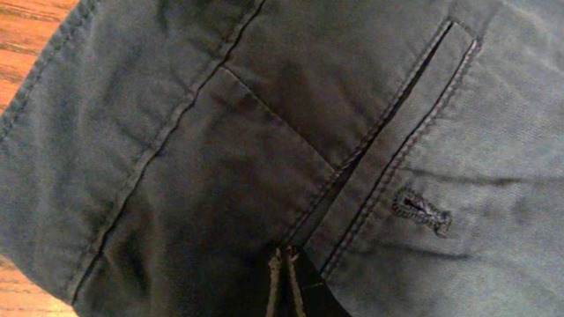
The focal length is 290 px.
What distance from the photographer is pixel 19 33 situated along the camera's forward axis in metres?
0.091

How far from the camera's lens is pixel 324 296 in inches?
2.40

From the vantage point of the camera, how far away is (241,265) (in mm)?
89

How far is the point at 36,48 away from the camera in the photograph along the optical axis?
9.2cm

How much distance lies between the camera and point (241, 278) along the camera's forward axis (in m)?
0.089

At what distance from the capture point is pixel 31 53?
0.091 m
